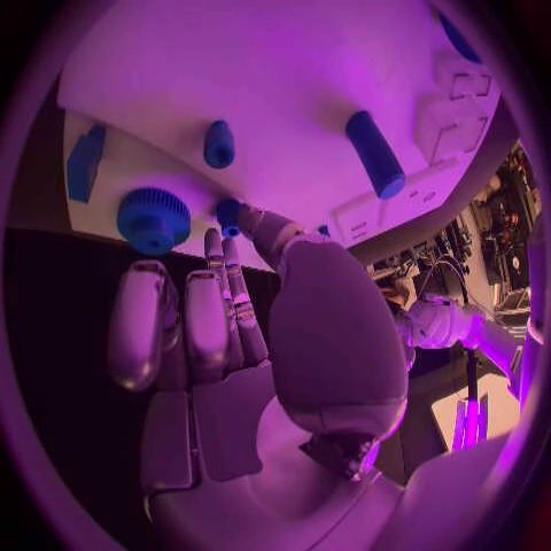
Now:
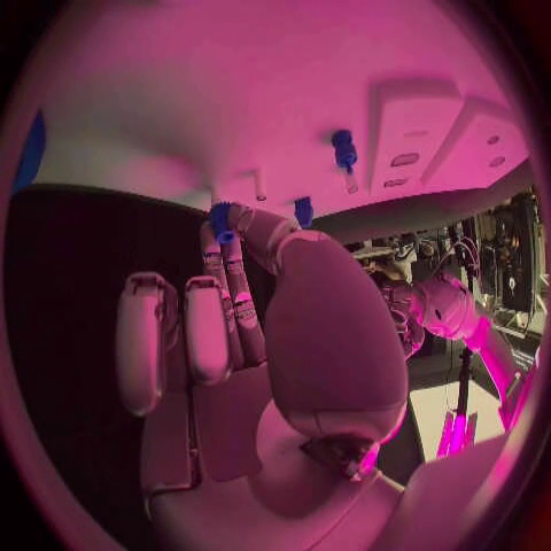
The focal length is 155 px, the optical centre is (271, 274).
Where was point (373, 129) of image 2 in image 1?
[337, 221]
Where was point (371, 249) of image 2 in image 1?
[374, 273]
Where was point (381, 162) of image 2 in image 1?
[346, 231]
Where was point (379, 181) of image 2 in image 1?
[349, 237]
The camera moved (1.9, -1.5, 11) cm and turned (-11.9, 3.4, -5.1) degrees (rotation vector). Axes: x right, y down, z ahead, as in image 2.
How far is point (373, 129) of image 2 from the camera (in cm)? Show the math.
Match in image 1: (337, 221)
Lens distortion: too large to triangulate
Estimated depth ~ 6.5 cm
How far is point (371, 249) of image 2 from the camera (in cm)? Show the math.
Match in image 1: (374, 273)
Lens distortion: too large to triangulate
Estimated depth ~ 123.8 cm
